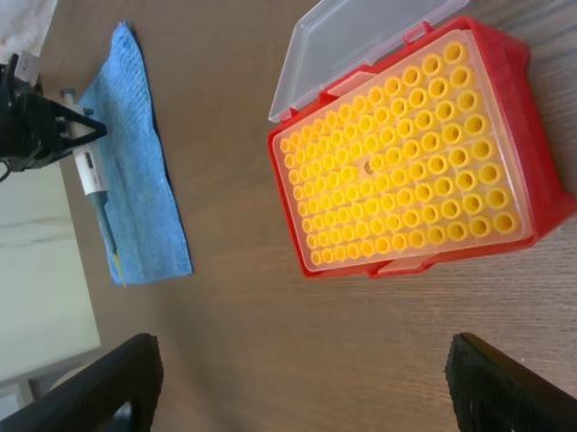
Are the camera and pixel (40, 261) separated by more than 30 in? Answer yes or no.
Yes.
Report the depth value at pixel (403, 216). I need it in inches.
6.6
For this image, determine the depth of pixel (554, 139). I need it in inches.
6.7
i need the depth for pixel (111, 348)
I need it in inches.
31.1
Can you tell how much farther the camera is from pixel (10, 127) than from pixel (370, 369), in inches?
7.2
